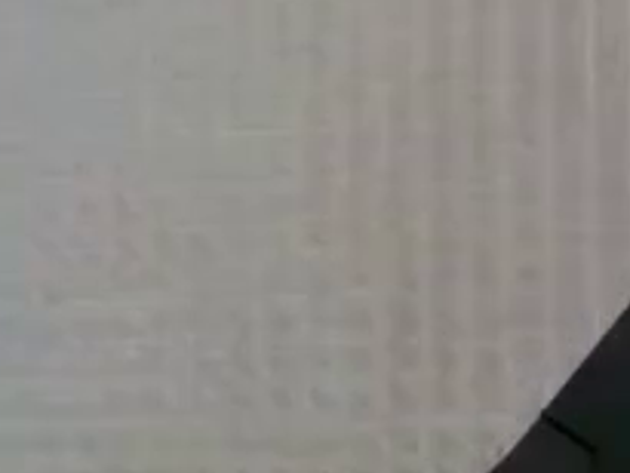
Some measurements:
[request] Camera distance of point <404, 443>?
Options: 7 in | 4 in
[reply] 7 in
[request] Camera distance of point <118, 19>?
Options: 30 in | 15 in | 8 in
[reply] 8 in
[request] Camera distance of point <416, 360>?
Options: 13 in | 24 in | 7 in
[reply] 7 in
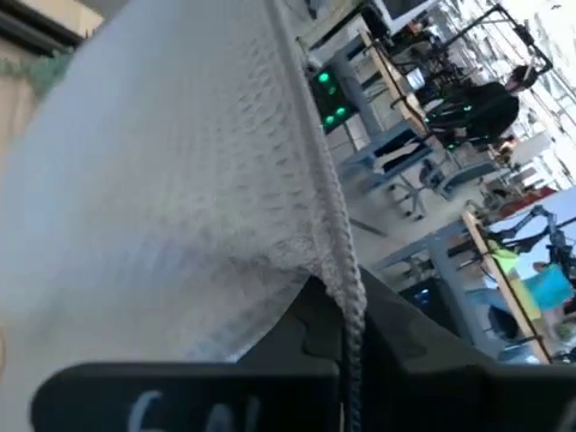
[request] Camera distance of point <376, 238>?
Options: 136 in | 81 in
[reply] 136 in
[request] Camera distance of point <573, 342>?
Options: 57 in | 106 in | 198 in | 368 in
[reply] 106 in
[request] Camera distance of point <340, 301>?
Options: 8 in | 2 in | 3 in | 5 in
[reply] 3 in
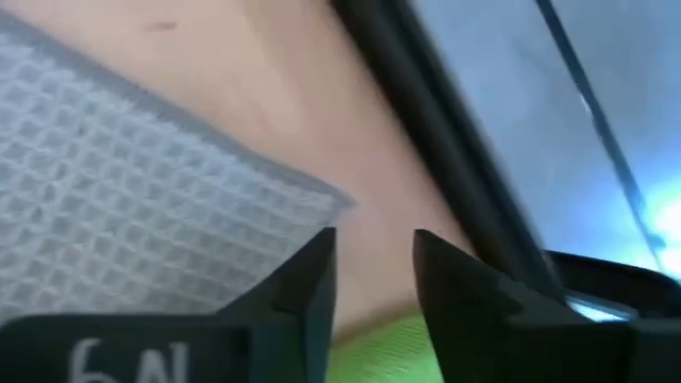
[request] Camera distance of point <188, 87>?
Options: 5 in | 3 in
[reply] 5 in
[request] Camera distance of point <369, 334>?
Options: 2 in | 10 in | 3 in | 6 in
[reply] 6 in
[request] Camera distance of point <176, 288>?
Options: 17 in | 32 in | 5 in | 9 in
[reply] 5 in
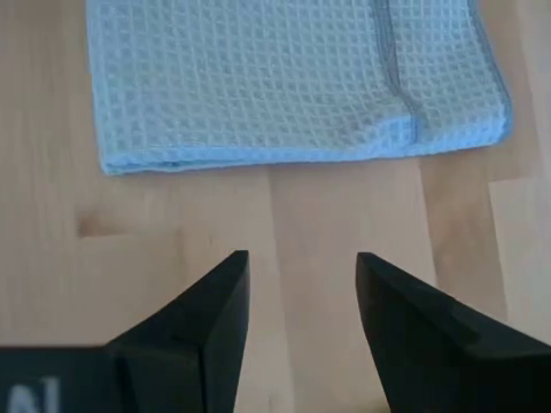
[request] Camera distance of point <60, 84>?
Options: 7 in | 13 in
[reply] 7 in
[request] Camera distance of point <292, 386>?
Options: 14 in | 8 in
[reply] 8 in
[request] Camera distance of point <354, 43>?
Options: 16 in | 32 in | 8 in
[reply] 8 in
